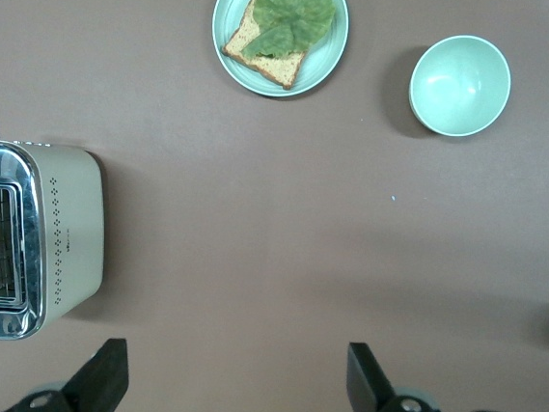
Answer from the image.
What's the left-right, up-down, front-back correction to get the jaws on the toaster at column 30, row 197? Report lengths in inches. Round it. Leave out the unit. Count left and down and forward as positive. [11, -3, 11]
